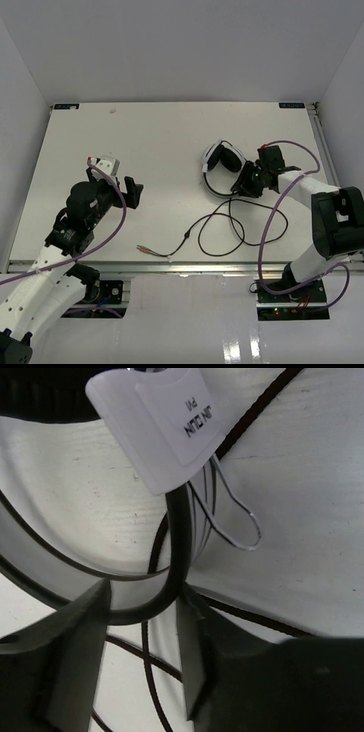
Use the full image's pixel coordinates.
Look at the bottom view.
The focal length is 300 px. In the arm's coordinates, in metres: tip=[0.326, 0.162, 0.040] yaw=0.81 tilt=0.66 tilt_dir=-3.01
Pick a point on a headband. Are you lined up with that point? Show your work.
Headband: at (12, 538)
Spot straight below the gripper: (143, 587)
Offset right in the image ≈ -0.087 m
Offset up in the image ≈ 0.009 m
Image right, in the arm's axes = (cos(yaw), sin(yaw)) = (cos(0.81), sin(0.81)) = (0.689, 0.724)
Image up, in the arm's axes = (-sin(yaw), cos(yaw)) = (-0.724, 0.689)
Move = offset right × image right + offset up × image up = -0.087 × (0.689, 0.724) + 0.009 × (-0.724, 0.689) = (-0.066, -0.057) m
Target = tip + move = (0.326, 0.162) + (-0.066, -0.057) = (0.260, 0.105) m
Length of the move = √((-0.066)² + (-0.057)²) = 0.087 m
Lined up (within 0.02 m)? 0.087 ≥ 0.02, so no
